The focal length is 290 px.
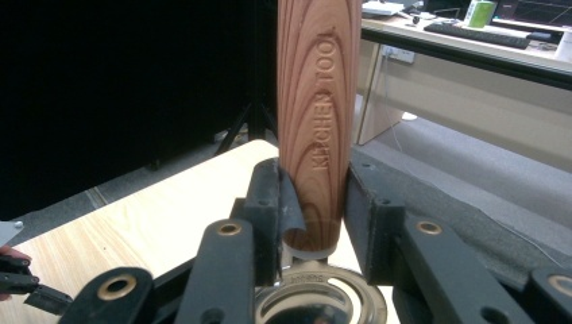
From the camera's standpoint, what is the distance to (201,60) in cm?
135.6

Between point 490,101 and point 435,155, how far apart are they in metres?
0.61

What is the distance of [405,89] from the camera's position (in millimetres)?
1579

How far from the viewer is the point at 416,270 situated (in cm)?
6.4

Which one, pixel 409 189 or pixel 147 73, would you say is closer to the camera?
pixel 147 73

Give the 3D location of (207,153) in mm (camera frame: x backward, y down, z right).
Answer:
(-1746, -50, -467)

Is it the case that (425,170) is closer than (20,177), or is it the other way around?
(20,177)

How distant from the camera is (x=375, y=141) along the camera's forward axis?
6.560 ft

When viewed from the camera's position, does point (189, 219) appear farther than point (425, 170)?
No

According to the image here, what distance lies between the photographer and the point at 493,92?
131.3cm

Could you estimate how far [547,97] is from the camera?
1.20 metres

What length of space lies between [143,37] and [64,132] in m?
0.48

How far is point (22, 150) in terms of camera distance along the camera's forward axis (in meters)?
1.06

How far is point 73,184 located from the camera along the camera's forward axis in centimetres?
123.4

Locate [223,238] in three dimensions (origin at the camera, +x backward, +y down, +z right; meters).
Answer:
(-0.067, 0.017, -0.014)

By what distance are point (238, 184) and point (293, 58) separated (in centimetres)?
50.5

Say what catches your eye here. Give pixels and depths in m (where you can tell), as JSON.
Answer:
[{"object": "metal ring", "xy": [317, 300]}, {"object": "handle", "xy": [319, 122], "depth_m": 0.088}]

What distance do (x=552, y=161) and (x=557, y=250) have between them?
421 millimetres
